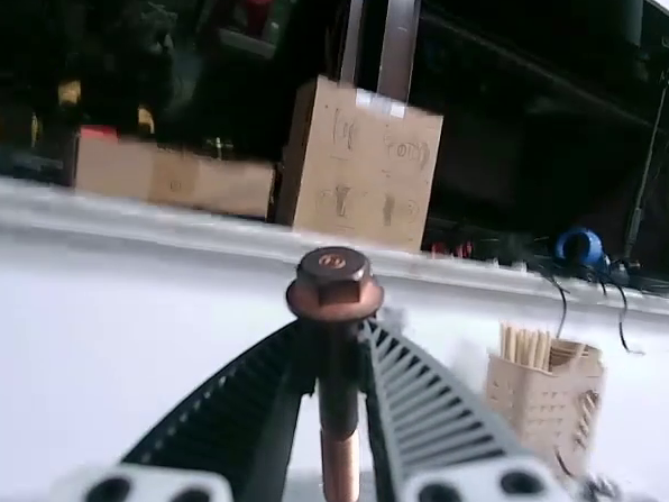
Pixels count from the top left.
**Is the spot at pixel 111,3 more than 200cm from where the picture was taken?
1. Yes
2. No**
2. No

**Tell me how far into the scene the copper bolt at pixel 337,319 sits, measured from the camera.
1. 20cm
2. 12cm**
2. 12cm

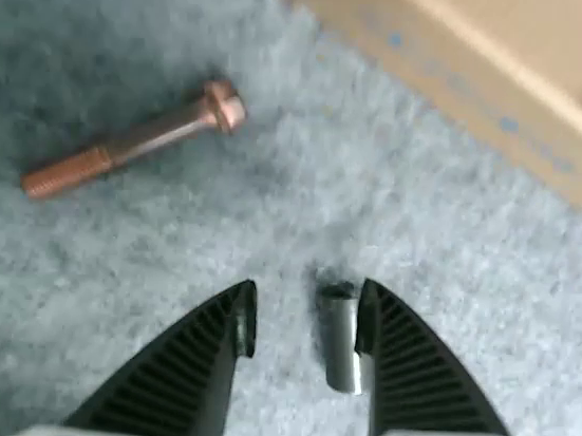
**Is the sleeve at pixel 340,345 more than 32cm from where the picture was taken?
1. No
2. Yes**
1. No

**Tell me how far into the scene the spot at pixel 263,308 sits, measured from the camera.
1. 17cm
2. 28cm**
1. 17cm

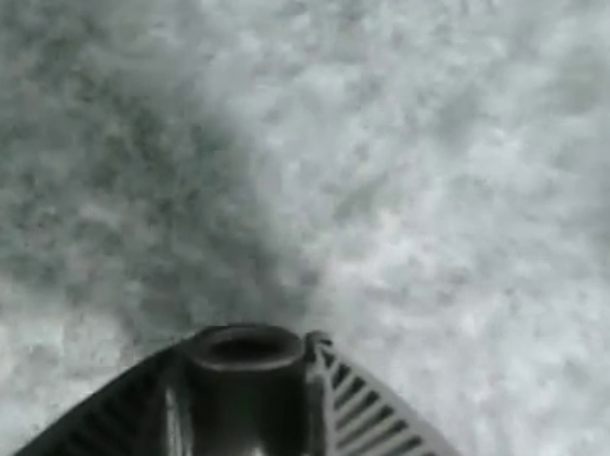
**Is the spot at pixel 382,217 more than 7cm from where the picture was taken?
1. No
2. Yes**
2. Yes

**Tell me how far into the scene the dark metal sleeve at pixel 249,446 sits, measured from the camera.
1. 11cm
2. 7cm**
1. 11cm

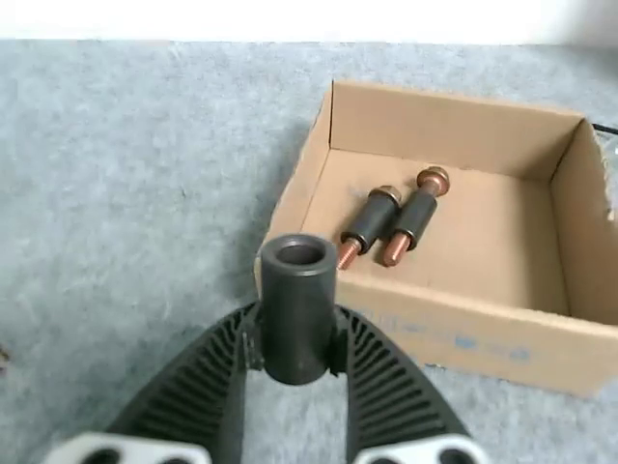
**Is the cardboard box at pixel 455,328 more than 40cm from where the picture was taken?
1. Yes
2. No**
2. No

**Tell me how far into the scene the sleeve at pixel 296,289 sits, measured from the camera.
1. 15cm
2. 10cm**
2. 10cm

